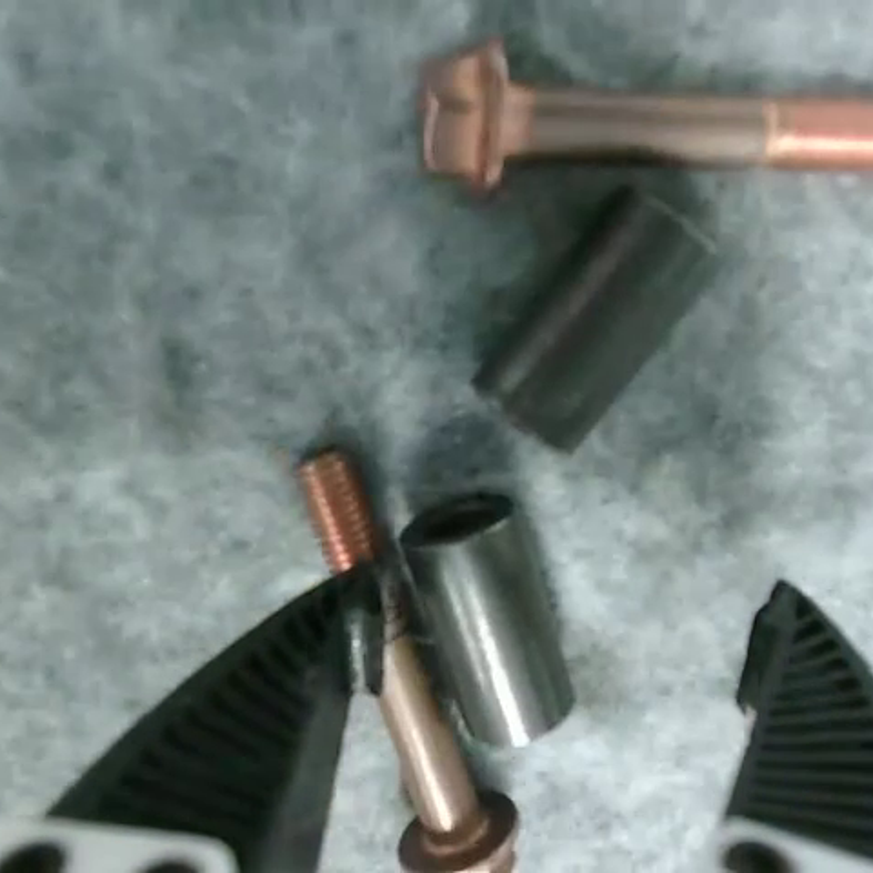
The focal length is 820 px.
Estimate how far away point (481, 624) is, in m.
0.117
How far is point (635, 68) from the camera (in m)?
0.111
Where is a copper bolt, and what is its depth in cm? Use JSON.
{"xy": [486, 119], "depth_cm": 10.0}
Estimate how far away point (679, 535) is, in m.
0.129
